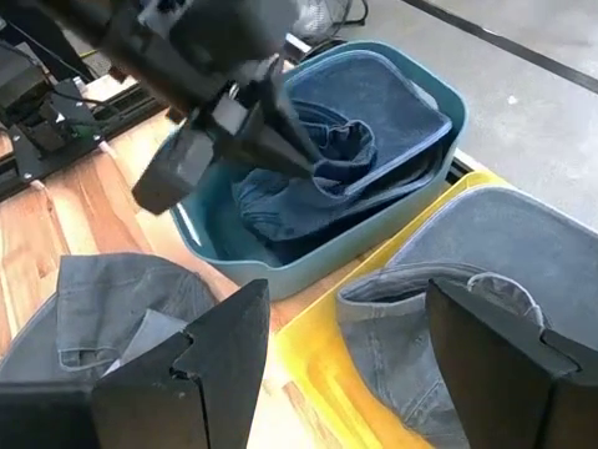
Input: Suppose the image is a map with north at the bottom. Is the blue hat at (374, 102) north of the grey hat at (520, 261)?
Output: no
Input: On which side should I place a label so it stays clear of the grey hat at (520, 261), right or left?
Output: left
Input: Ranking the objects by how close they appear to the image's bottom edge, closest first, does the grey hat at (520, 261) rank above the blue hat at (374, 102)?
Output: yes
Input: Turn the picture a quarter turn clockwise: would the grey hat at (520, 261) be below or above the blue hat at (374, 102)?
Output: below
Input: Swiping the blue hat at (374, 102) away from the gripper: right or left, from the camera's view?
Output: right
